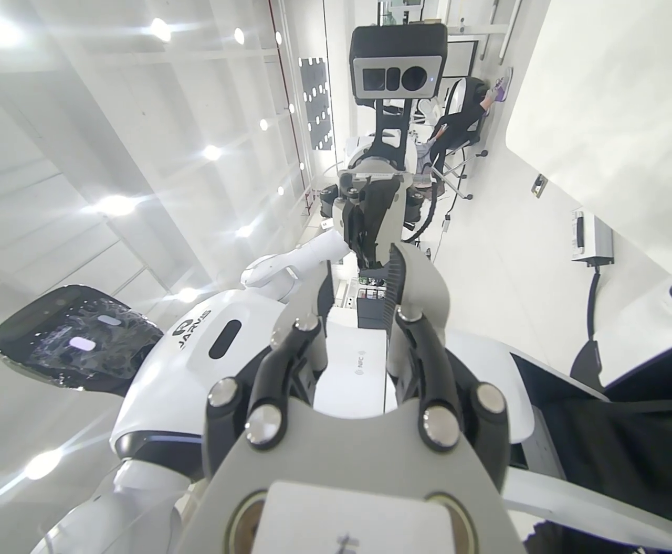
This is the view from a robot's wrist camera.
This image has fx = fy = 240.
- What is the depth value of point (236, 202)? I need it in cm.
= 543.4
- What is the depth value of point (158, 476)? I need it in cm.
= 32.5
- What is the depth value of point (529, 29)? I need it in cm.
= 177.1
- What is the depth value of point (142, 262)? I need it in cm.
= 402.7
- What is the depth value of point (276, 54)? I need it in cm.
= 639.6
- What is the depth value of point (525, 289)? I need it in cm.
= 156.4
